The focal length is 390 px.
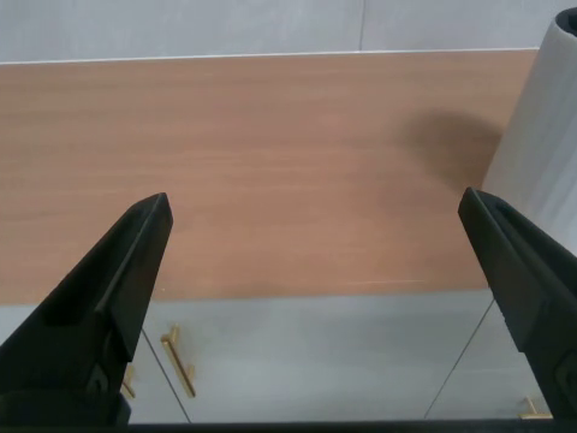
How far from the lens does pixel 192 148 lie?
21.03 inches

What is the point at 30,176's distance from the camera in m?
0.503

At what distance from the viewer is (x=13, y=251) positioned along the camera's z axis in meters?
0.409

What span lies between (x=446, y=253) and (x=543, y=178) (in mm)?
108

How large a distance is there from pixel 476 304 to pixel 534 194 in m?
0.122

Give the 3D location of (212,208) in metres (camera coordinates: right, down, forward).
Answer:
(-0.086, -0.009, 0.446)

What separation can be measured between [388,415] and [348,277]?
1.463 ft

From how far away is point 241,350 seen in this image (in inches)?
18.52

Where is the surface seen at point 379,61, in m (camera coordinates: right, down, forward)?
(0.169, -0.288, 0.732)

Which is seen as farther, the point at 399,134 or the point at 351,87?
the point at 351,87

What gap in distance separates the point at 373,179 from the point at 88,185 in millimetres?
350

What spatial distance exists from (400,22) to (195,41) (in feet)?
1.318

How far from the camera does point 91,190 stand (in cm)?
47.6

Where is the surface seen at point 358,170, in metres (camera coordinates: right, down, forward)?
(0.088, -0.058, 0.490)

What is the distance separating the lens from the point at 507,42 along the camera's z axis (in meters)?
0.777

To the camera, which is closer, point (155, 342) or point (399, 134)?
point (155, 342)

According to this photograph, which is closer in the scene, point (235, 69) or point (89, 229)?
point (89, 229)

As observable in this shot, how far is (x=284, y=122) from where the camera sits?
1.894 ft

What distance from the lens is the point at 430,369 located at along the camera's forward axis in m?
0.542

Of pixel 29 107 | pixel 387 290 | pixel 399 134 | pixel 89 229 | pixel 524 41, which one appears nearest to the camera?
pixel 387 290

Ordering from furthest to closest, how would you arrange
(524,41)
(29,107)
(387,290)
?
(524,41) > (29,107) > (387,290)

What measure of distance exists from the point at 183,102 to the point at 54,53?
0.377 meters

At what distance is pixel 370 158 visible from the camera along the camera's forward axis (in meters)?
0.509
